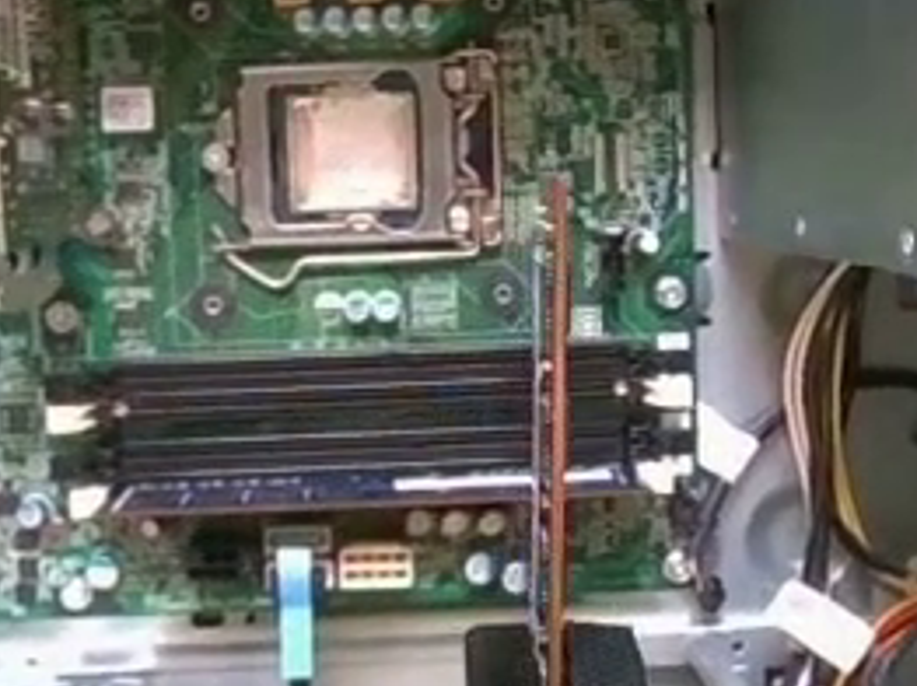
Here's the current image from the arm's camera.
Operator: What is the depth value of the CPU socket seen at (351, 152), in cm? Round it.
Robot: The depth is 35 centimetres.
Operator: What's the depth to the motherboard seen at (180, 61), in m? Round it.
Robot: About 0.36 metres from the camera.
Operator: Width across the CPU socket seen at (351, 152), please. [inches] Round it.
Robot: My estimate is 2 inches.
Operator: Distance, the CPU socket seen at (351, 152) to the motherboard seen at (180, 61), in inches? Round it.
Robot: It comes to 2 inches.
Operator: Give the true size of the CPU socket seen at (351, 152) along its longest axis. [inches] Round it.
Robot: About 3 inches, I think.
